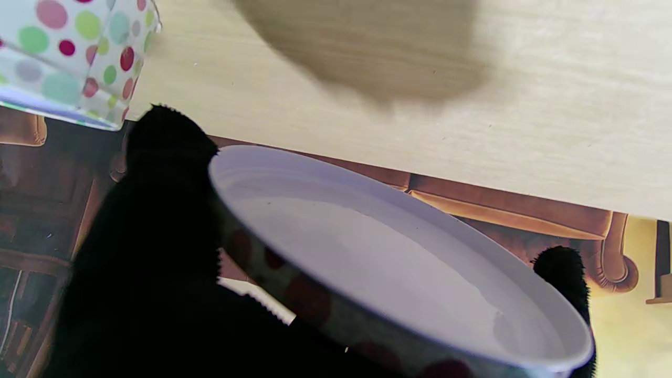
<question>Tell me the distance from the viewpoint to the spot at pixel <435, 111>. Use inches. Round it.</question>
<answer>8 in</answer>
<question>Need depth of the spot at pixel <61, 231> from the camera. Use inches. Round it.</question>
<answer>29 in</answer>
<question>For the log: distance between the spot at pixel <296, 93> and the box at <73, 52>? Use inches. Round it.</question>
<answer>6 in</answer>
